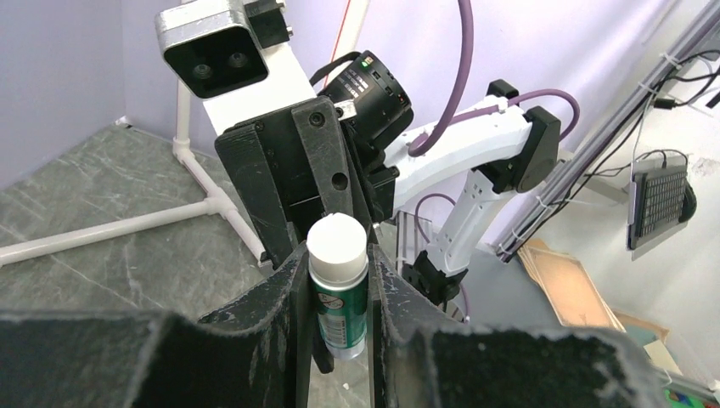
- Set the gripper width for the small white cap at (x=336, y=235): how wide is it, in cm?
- 1.7 cm
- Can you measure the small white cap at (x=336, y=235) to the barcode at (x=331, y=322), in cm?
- 4.0 cm
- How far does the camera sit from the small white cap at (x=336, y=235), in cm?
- 10.8 cm
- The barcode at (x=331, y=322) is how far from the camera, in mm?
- 131 mm
